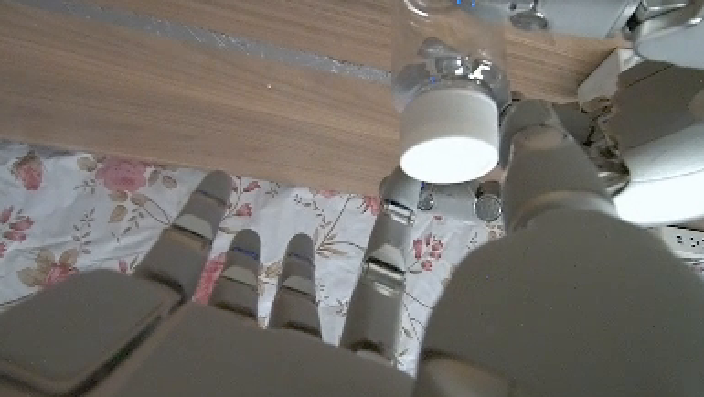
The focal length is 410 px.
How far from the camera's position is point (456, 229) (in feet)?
2.263

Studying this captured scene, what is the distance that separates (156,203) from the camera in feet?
1.794

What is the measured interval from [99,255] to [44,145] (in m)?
0.143

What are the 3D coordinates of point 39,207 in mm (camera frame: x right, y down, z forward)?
(-395, 12, 503)

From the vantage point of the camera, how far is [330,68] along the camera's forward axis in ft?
1.256

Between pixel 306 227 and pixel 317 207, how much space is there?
0.035m

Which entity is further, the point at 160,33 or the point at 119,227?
the point at 119,227

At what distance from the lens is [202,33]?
347 millimetres

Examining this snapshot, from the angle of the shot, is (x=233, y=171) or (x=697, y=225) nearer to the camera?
(x=233, y=171)

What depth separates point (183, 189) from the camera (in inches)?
22.13

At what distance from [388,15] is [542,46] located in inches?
5.30

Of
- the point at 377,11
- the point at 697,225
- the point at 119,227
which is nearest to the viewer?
the point at 377,11

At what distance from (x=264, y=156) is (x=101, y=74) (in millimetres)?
197

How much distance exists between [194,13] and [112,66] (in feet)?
0.371

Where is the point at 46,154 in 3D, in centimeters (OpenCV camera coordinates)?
(-39.3, -5.0, 51.8)

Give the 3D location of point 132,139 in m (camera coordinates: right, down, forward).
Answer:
(-0.268, -0.064, 0.496)

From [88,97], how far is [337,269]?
0.365 m

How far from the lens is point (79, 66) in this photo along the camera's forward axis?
1.247ft

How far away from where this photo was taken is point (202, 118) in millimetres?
452

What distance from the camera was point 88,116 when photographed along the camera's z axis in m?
0.453

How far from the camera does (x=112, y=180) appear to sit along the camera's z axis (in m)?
0.539

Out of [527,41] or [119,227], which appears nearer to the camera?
[527,41]

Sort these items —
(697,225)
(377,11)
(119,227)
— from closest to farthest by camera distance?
(377,11) → (119,227) → (697,225)
